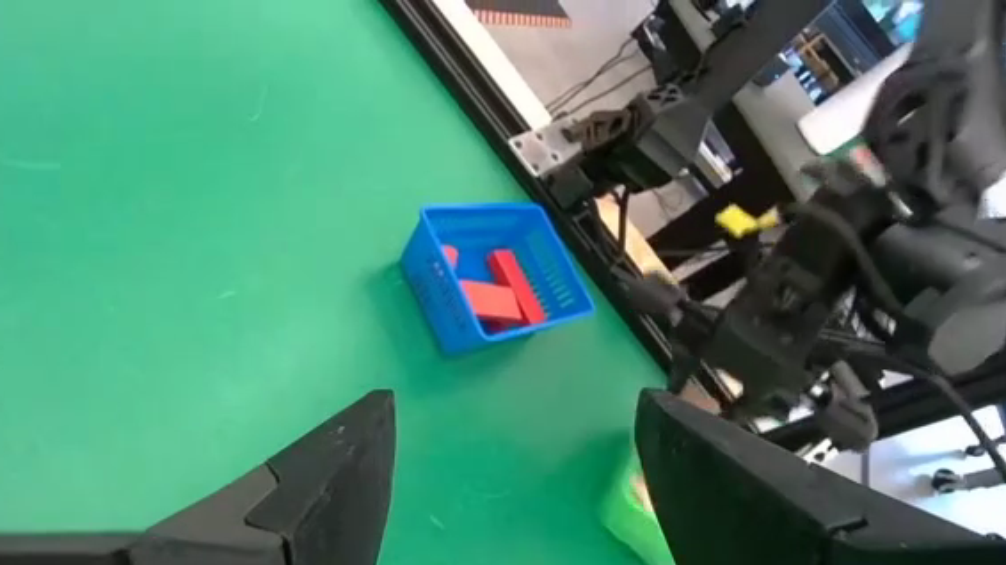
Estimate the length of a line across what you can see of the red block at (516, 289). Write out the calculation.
Real size: about 7.3 cm
Edges: (495, 250), (534, 322)
Apparent size = sqrt((534 - 495)^2 + (322 - 250)^2) = 82 px
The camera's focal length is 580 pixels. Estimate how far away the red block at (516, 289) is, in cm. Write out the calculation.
Depth = focal length * real size / apparent size = 580 * 7.3 / 82 = 51.6 cm
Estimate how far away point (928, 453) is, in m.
3.291
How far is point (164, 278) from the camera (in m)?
0.333
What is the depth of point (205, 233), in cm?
36.3
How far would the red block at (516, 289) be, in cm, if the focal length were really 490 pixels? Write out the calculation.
Depth = focal length * real size / apparent size = 490 * 7.3 / 82 = 43.6 cm
